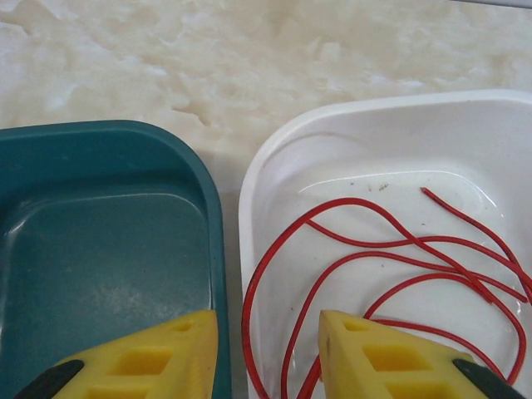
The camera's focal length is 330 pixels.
[request] Which way does the teal container at (111, 244) travel if it's shoved inward, toward the photo's middle, right or left?
[reply] right
[request] The teal container at (111, 244) would fall on which page of a book spread, left or right, if the image is printed as-is?
[reply] left
